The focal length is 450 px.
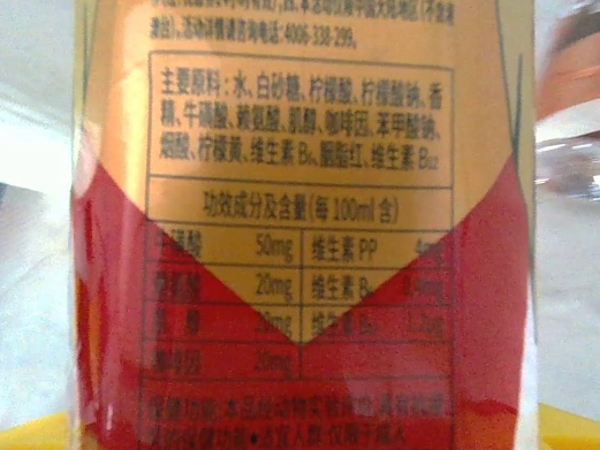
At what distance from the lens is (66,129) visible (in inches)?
17.33

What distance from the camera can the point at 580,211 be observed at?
0.691ft

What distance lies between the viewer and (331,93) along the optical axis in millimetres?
57

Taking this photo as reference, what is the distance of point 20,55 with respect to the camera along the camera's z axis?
1.276 ft

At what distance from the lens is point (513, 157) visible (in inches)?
2.35

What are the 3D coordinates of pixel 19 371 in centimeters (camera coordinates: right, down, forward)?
(-31.1, 16.2, 48.5)

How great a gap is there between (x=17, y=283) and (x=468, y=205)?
605 millimetres

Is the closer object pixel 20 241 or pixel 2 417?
pixel 2 417

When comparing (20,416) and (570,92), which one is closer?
(570,92)

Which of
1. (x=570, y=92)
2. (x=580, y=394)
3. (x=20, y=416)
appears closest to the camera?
(x=570, y=92)

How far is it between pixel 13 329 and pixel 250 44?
584 mm

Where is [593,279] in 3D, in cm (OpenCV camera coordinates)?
(13.0, 2.4, 20.1)

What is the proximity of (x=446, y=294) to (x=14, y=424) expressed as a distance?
557 mm

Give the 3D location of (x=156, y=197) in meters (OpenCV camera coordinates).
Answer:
(-0.018, -0.003, 0.055)

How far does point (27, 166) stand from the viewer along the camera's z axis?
45.1 cm

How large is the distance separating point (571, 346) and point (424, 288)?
18.2cm

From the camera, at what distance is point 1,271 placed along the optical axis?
57.5 centimetres

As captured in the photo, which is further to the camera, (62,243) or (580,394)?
(62,243)

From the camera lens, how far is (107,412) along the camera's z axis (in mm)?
52

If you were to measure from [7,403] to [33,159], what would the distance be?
10.73 inches

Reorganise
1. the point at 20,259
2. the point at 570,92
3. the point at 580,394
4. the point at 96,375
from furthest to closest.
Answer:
the point at 20,259
the point at 580,394
the point at 570,92
the point at 96,375

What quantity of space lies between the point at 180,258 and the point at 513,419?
4.6 centimetres

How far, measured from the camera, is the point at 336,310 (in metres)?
0.056
